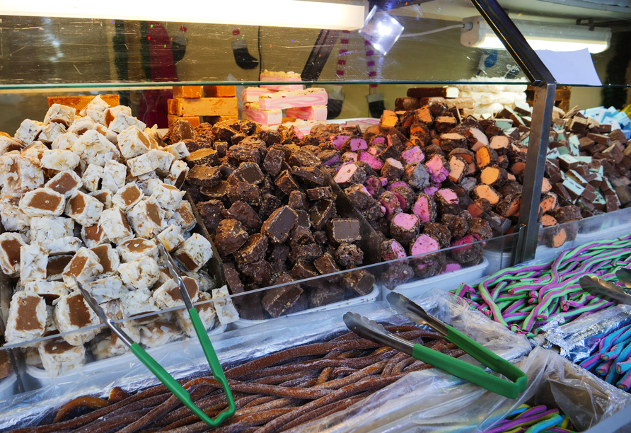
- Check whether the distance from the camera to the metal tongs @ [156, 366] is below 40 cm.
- no
